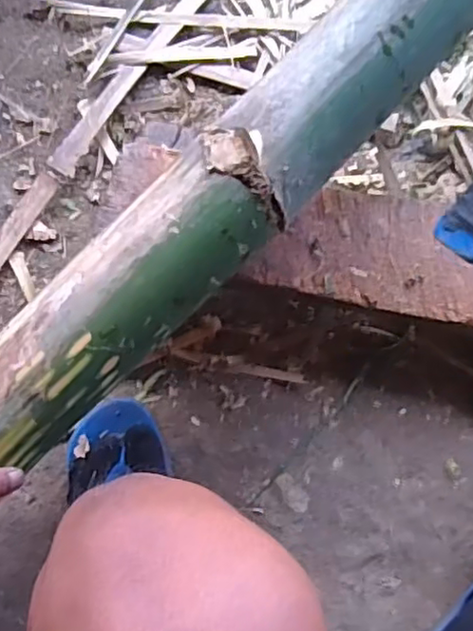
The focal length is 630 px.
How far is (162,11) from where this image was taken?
725 mm

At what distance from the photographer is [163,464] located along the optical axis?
63.5 cm

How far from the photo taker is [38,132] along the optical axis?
69.2 cm

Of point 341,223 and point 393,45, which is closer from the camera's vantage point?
point 393,45

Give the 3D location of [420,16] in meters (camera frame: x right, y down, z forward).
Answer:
(0.129, -0.213, 0.482)

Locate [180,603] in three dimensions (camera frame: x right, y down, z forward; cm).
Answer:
(-1.8, 9.2, 19.8)

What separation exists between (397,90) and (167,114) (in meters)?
0.286

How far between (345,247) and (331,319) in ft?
0.362

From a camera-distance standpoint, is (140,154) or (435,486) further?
(435,486)

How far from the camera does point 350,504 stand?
65.1 centimetres

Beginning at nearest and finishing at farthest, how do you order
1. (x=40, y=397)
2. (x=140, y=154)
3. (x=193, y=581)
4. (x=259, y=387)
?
(x=193, y=581) → (x=40, y=397) → (x=140, y=154) → (x=259, y=387)

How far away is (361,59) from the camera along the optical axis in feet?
1.562

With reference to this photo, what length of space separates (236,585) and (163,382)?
45.7 cm

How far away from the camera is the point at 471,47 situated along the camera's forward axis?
754 mm

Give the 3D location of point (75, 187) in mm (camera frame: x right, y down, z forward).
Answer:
(-178, -140, 685)

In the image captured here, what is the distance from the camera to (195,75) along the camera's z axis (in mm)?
711

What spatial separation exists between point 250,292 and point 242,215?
8.66 inches

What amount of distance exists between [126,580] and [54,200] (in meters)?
0.542

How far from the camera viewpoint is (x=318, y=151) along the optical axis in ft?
1.587

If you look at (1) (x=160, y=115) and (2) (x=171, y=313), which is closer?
(2) (x=171, y=313)

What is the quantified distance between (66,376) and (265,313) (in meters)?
0.270

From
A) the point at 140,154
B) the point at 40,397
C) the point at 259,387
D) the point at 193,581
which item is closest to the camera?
the point at 193,581

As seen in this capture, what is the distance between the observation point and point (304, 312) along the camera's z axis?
67.4 centimetres
